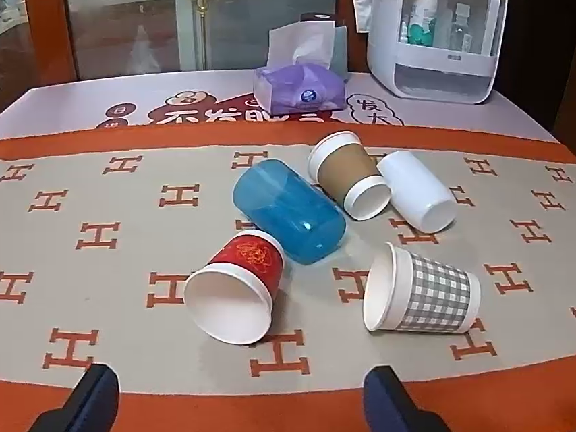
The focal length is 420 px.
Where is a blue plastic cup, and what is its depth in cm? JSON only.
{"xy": [273, 196], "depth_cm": 40.4}
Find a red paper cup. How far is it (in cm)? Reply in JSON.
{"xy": [232, 293], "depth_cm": 32.0}
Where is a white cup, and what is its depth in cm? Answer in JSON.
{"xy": [423, 198], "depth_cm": 41.3}
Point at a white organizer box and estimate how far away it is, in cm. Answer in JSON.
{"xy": [412, 71], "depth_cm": 70.8}
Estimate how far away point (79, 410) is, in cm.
9.2
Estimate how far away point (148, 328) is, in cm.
35.2
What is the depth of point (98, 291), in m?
0.383
